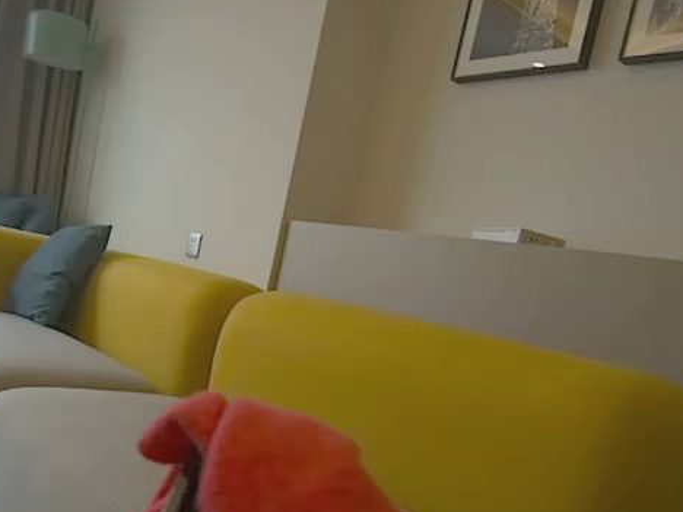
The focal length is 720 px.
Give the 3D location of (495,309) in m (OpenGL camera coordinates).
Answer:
(0.291, -0.108, -1.437)

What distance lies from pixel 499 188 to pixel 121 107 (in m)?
1.783

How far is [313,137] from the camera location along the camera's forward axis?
2.130 meters

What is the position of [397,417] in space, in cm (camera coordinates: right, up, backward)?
(9.3, -27.2, -120.9)

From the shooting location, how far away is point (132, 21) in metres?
3.073

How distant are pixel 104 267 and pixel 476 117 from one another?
1181 millimetres

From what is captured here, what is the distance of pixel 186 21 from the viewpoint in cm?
272.6

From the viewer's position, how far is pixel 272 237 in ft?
6.850

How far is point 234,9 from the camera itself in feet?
8.145

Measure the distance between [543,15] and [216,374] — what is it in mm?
1180

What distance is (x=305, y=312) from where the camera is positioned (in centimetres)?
148.6

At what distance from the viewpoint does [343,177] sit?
2215mm

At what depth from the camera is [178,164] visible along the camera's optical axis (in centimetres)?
257.7

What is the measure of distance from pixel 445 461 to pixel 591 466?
0.745 feet

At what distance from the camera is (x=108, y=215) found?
293.6 cm

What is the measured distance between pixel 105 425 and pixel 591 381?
2.680 ft

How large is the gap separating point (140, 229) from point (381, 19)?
1.142 metres

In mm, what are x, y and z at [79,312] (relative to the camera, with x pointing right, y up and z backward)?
(-852, -184, -2265)
